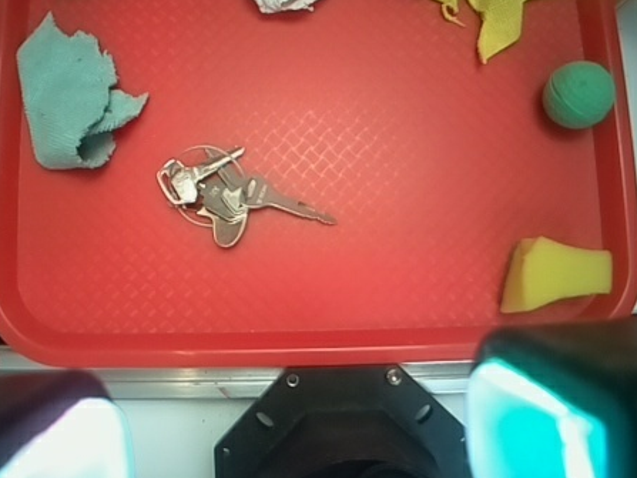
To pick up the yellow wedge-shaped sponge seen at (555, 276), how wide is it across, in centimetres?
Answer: 3.7 cm
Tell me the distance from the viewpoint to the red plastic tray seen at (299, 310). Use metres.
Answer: 0.298 m
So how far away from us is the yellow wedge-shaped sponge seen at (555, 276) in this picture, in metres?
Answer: 0.283 m
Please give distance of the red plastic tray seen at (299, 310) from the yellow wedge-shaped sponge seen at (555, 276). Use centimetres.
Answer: 15.9 cm
